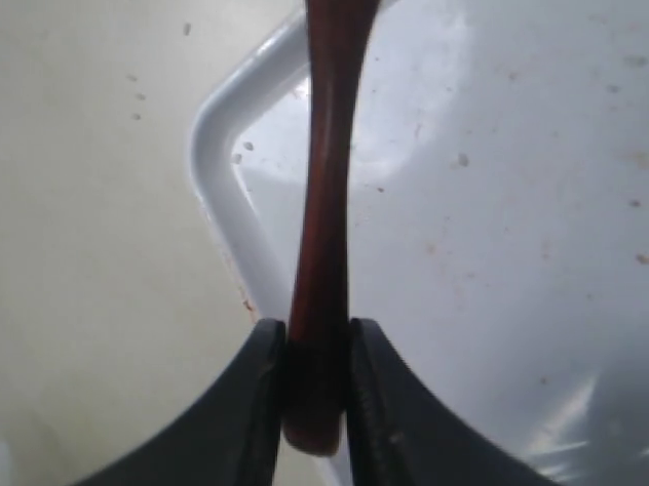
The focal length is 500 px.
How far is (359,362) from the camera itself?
9.7 centimetres

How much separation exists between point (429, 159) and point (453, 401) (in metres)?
0.083

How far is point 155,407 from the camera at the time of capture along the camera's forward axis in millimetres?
257

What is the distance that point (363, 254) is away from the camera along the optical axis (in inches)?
7.45

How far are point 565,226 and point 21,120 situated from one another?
11.71 inches

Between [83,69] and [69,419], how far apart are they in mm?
196

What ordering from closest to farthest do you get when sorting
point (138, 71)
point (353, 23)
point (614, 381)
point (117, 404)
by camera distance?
point (353, 23)
point (614, 381)
point (138, 71)
point (117, 404)

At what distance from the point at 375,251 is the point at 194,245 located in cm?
9.2

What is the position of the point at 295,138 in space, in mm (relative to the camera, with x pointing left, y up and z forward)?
(12, 41, 199)

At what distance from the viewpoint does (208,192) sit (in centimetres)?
22.1

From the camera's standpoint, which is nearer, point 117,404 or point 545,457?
point 545,457

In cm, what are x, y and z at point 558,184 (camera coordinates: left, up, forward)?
(-7.0, 1.8, 15.3)

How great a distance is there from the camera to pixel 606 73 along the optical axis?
143 millimetres

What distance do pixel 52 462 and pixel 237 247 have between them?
20.0cm

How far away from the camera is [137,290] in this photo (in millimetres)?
257

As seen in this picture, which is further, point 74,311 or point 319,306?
point 74,311

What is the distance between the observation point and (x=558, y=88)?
0.149 meters

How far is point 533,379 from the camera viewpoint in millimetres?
163

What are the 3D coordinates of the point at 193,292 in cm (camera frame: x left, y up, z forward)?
(6.1, -2.3, 23.7)

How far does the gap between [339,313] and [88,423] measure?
0.239 meters

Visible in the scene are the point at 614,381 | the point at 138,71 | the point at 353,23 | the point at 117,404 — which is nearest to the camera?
the point at 353,23

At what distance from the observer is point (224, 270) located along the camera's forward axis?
226 millimetres

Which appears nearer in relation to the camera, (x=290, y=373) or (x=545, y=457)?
(x=290, y=373)
